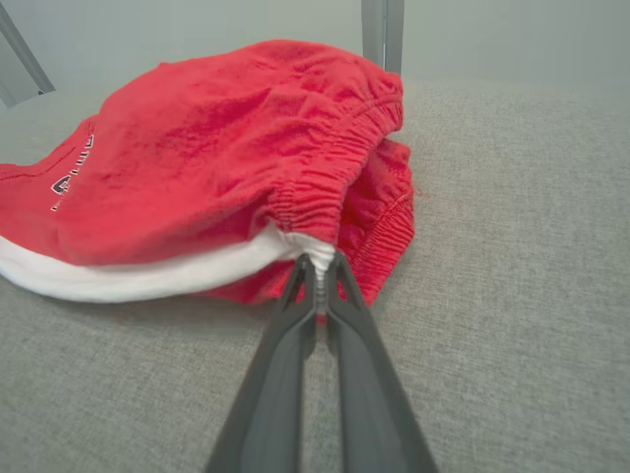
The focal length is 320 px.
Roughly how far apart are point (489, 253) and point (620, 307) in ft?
0.177

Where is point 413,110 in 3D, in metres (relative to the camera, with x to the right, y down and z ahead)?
(0.079, -0.101, 0.258)

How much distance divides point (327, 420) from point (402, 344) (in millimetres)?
42

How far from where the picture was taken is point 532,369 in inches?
4.77

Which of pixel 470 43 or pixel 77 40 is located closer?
pixel 470 43

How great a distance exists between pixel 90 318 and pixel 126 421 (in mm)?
62

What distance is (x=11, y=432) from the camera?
5.19 inches

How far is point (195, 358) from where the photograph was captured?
0.465ft

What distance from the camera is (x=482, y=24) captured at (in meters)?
0.486

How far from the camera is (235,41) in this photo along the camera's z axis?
0.629 metres

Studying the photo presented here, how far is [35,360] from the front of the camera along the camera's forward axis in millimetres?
151

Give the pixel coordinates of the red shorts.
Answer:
(205,151)

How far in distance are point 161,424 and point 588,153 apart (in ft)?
0.899

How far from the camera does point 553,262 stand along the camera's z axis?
0.149 m

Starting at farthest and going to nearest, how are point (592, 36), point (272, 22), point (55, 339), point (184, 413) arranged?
point (272, 22) → point (592, 36) → point (55, 339) → point (184, 413)

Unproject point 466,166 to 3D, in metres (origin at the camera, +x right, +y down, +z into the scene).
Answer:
(0.095, -0.044, 0.201)

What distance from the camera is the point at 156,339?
15.1 centimetres

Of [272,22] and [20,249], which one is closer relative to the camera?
[20,249]
